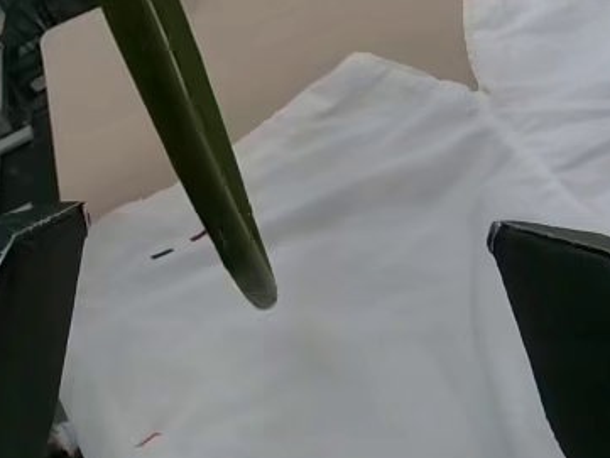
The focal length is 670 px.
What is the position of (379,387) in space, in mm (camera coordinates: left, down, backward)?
(-29, 62, -273)

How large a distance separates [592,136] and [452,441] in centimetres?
16.1

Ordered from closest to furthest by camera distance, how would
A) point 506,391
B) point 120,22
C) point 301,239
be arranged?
point 120,22 < point 506,391 < point 301,239

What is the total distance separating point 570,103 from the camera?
34.1 centimetres

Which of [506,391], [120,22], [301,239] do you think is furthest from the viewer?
[301,239]

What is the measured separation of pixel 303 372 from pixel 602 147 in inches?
6.65

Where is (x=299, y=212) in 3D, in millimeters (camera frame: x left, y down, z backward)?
(3, -10, -359)

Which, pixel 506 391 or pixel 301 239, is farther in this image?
pixel 301 239

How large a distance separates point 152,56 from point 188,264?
0.279 m

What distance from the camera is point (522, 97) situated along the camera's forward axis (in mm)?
355

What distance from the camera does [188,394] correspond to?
0.973 feet

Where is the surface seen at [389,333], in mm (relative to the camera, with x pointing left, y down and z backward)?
(-35, 43, -290)

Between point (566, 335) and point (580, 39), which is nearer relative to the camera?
point (566, 335)

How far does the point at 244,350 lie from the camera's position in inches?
12.06

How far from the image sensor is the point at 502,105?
0.354 meters

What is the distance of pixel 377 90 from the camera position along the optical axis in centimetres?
40.4

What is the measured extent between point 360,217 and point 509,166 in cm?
7.4

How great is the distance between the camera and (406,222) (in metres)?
0.328

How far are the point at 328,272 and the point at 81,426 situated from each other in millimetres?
133

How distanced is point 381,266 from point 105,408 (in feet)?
0.464

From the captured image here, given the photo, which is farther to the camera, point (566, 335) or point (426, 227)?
point (426, 227)

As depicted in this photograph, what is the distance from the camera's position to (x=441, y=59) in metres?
0.412

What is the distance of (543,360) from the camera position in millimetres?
94
